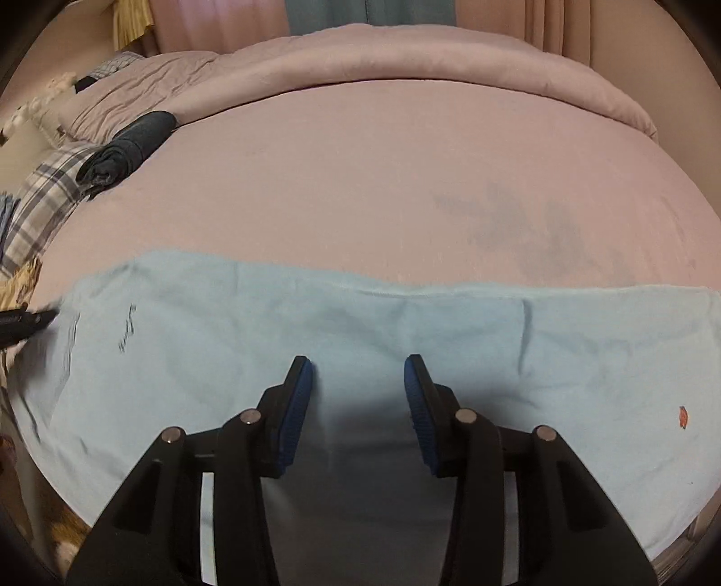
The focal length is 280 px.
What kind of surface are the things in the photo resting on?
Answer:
A bed with pink bedding
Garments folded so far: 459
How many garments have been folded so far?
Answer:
459 garments have been folded so far.
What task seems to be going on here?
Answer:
A light blue piece of cloth or clothing seems to be being spread out or folded.
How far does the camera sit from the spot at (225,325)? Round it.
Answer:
approximately 0.13 m
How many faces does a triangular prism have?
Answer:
A triangular prism has five faces.
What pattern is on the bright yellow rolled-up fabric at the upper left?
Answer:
The rolled-up fabric at the upper left is not bright yellow; it is dark and looks plain.
